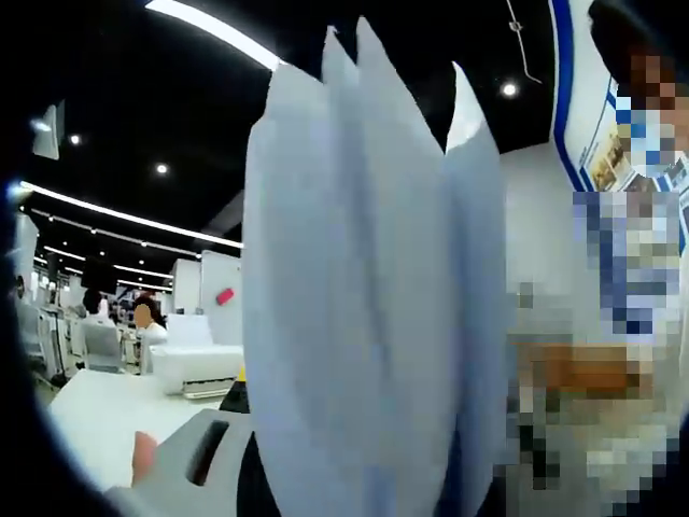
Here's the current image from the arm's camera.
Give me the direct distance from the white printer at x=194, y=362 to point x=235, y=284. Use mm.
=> Somewhere around 643mm.
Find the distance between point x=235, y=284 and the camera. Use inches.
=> Close to 45.0in.
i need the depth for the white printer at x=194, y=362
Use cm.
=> 55.5cm.
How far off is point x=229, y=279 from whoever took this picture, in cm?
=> About 111.6cm.
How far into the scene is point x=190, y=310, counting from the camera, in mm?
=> It's roughly 4174mm from the lens.
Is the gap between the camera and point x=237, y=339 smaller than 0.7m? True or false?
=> false
